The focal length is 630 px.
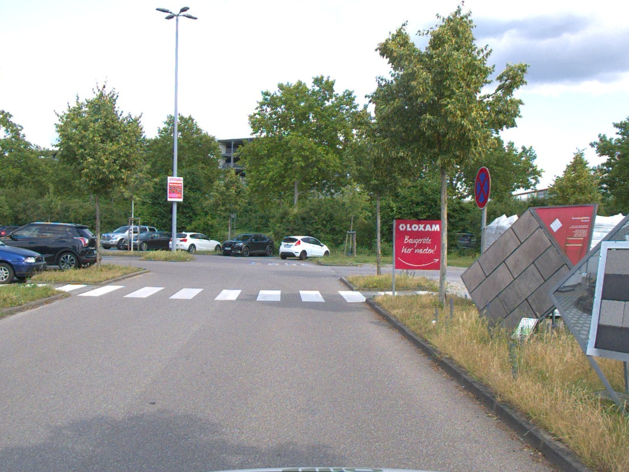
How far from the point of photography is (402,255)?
44.0 ft

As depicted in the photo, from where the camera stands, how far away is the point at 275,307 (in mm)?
12664

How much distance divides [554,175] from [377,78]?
24315 mm

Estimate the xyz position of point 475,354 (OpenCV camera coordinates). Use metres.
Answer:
(1.71, 1.21, 6.82)

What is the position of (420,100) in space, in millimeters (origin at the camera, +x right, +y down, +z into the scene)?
(1731, -2114, 10433)

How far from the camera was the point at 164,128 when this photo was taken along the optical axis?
67379mm

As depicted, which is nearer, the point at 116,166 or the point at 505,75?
the point at 505,75

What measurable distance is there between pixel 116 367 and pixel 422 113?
6991mm

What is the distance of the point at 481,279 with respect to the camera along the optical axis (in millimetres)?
8309

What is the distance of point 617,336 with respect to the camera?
5.08 m

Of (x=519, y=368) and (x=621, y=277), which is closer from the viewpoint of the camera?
(x=621, y=277)

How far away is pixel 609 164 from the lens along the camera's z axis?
156 feet

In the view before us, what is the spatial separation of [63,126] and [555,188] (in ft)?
80.2

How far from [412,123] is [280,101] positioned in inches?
1996

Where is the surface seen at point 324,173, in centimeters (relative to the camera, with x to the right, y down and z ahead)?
(88, -539, 5761)

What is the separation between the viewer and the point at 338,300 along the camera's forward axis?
14.2 meters

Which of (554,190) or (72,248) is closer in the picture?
(72,248)

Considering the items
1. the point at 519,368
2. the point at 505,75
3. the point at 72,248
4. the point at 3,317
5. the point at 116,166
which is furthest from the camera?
the point at 72,248

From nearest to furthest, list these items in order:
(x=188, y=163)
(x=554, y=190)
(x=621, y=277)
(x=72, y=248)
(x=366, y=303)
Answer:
(x=621, y=277) < (x=366, y=303) < (x=72, y=248) < (x=554, y=190) < (x=188, y=163)

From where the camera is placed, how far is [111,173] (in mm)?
18490

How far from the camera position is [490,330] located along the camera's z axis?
793cm

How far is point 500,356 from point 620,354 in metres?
1.68

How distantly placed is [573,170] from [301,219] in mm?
22198
